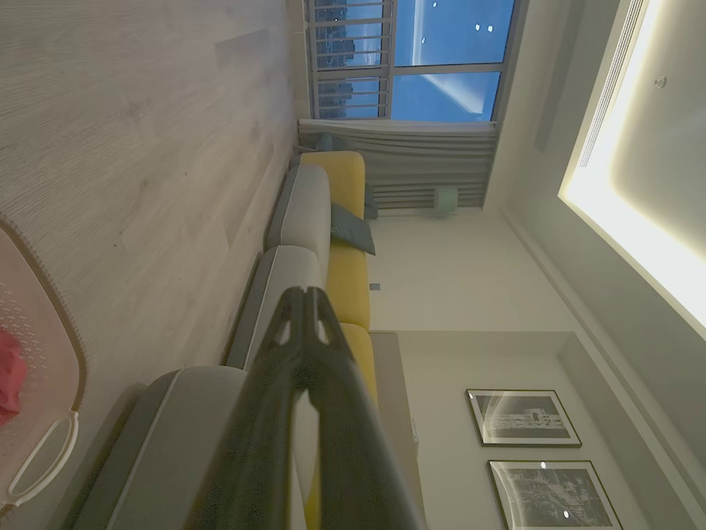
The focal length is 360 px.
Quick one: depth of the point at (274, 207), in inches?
98.1
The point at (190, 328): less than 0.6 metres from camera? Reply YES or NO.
NO
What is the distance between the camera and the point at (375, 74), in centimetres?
398.1
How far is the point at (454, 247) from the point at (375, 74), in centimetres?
210.9
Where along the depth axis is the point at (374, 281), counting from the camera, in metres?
3.350
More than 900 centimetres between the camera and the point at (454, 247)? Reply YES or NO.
NO
